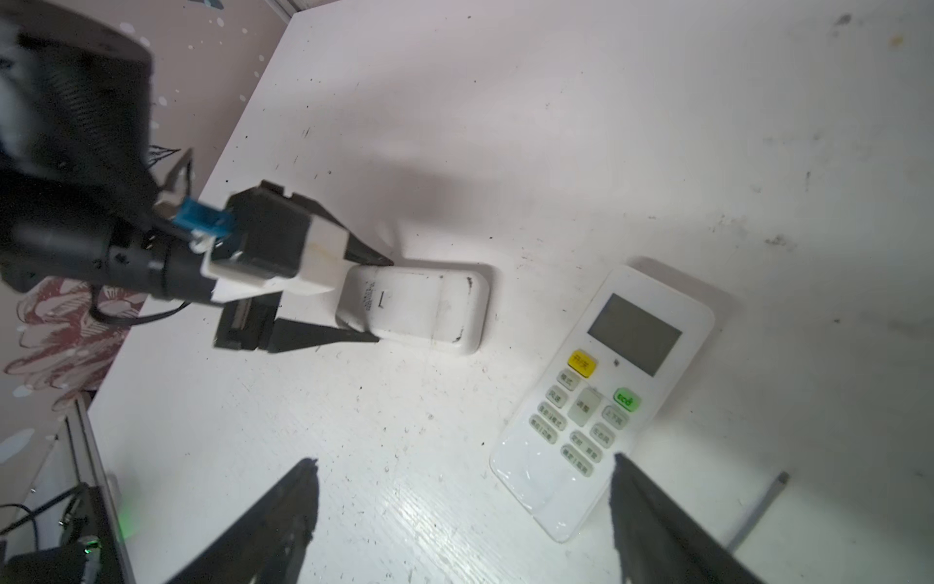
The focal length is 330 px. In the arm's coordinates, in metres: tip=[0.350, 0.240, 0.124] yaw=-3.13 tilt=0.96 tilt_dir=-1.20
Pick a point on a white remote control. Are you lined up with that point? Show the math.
White remote control: pixel (634, 341)
Where the gripper would land if lowered vertically: (541, 456)
Offset right in the picture ≈ 0.054 m
Offset up in the picture ≈ 0.050 m
Picture right, in the arm's axes = (cos(yaw), sin(yaw)) = (cos(-3.13), sin(-3.13)) = (-1.000, -0.012)
Picture up, in the arm's axes = (-sin(yaw), cos(yaw)) = (0.012, -1.000)
Move = offset right * picture right + offset up * picture up = 0.054 * (-1.000, -0.012) + 0.050 * (0.012, -1.000) = (-0.053, -0.051) m
Goal = tip + move = (0.350, 0.240) + (-0.053, -0.051) = (0.297, 0.189) m
Length of the move = sqrt((-0.053)^2 + (-0.051)^2) = 0.074 m
Lined up (within 0.02 m)? 0.074 >= 0.02, so no
